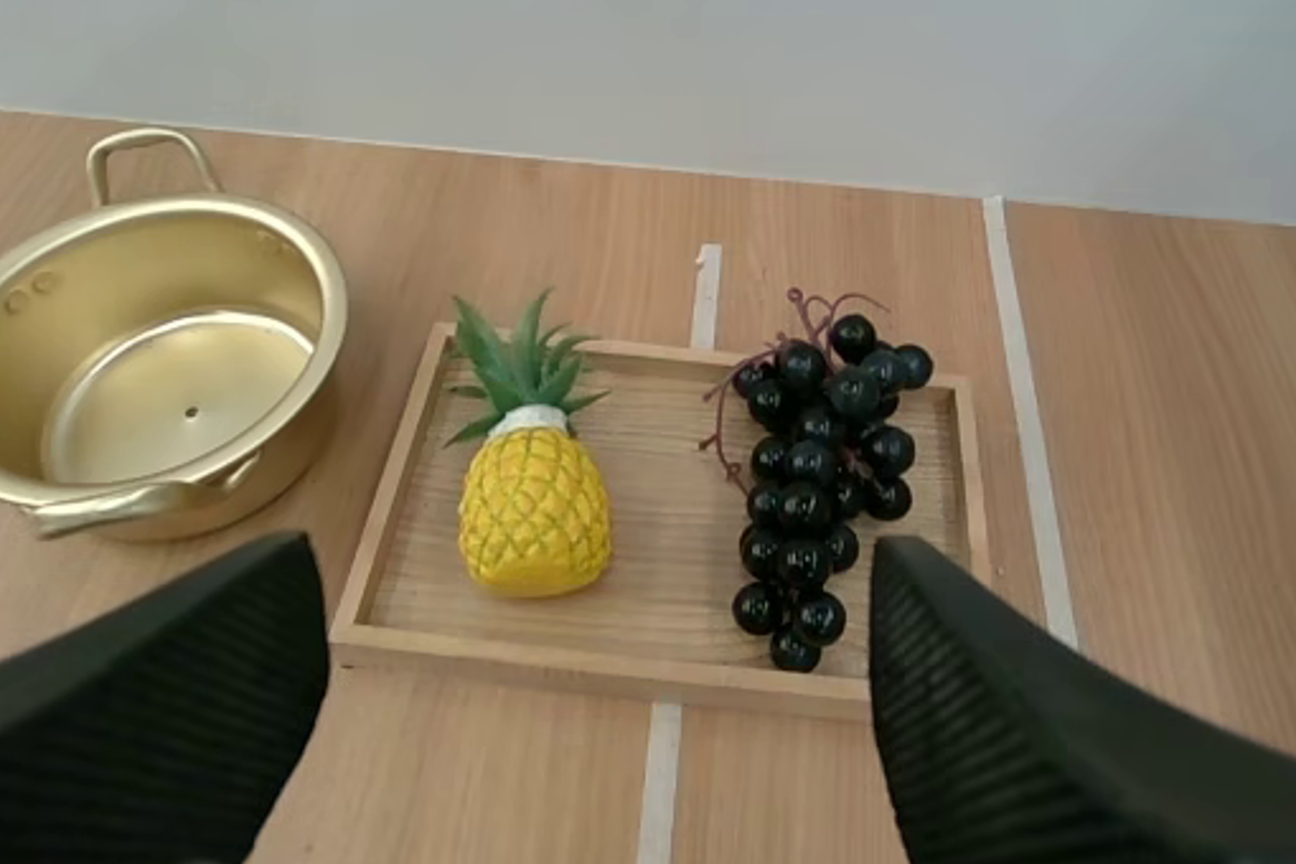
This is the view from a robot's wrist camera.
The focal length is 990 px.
* **the golden pot located at (128,377)_width (m):** 0.158
